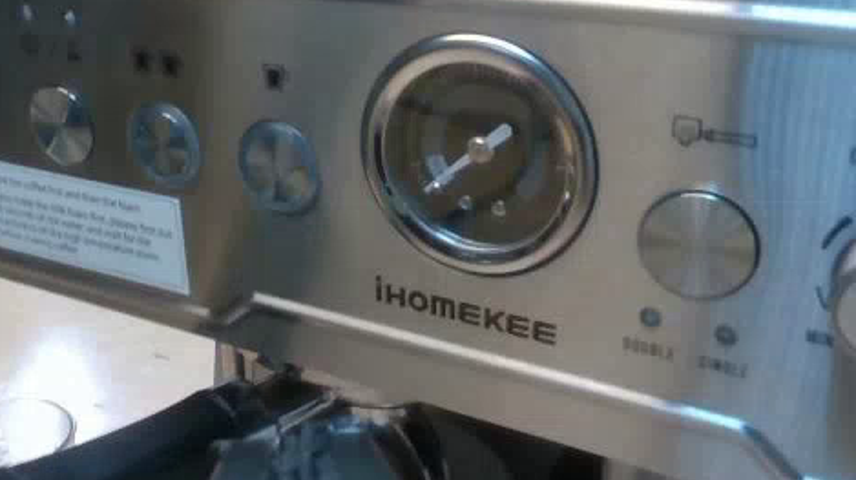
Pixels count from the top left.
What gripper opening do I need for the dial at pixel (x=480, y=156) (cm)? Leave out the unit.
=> 4.6
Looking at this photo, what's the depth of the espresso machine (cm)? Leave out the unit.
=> 21.2
